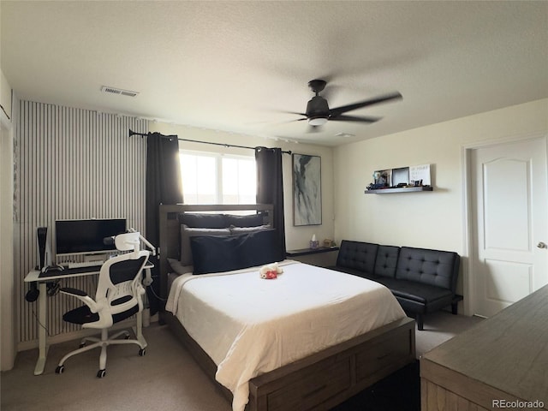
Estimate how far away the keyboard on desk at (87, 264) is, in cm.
288.4
